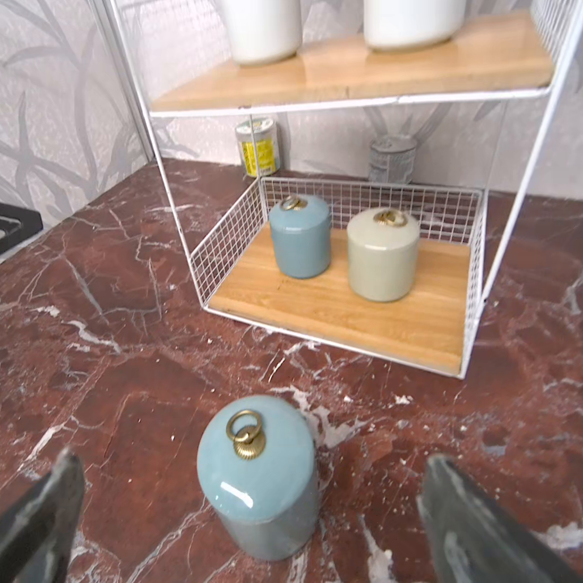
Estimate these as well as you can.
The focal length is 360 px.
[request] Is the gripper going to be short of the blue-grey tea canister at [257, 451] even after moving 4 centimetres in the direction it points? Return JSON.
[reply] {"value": true}
